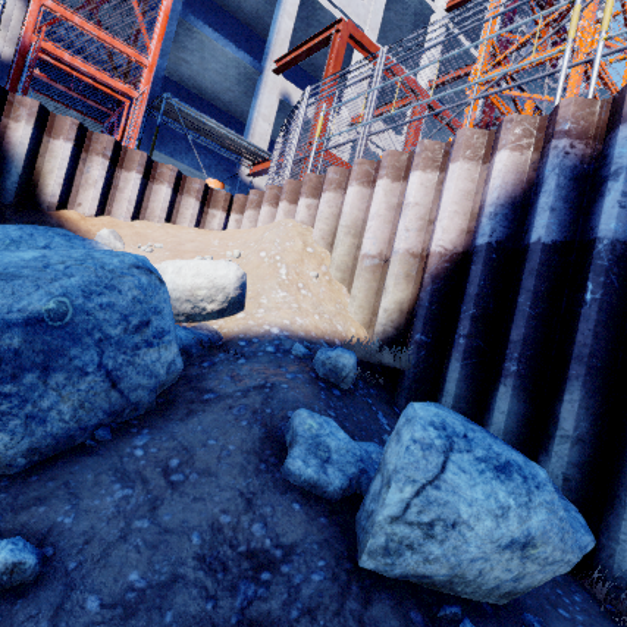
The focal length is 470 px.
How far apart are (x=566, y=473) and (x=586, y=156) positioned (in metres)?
2.51

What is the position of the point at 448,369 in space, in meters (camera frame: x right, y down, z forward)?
(1.21, 0.51, 4.19)

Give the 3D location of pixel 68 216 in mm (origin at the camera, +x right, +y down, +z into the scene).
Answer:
(-3460, -1345, 6723)

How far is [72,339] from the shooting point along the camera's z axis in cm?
243

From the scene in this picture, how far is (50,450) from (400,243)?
379 centimetres

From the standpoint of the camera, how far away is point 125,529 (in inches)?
79.0

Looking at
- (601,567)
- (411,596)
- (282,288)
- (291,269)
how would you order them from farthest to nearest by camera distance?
1. (291,269)
2. (282,288)
3. (601,567)
4. (411,596)

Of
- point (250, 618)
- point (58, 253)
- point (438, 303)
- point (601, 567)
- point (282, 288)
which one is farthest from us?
point (282, 288)

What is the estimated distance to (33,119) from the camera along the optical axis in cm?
649

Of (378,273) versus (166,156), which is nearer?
(378,273)

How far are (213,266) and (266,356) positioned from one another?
111cm

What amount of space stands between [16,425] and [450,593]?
7.01 ft

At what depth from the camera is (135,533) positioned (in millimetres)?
1996

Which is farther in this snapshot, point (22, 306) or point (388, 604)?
point (22, 306)

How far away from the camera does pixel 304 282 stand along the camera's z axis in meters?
5.37

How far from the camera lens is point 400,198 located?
5420 mm

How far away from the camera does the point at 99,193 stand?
23.1 ft

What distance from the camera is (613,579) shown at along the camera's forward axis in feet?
9.39

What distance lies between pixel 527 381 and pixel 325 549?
2.36 metres

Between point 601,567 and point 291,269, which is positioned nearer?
point 601,567

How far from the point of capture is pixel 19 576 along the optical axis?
1.69 metres

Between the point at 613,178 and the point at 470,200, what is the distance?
1294 mm

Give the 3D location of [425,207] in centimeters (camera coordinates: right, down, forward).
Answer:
(118, -110, 505)
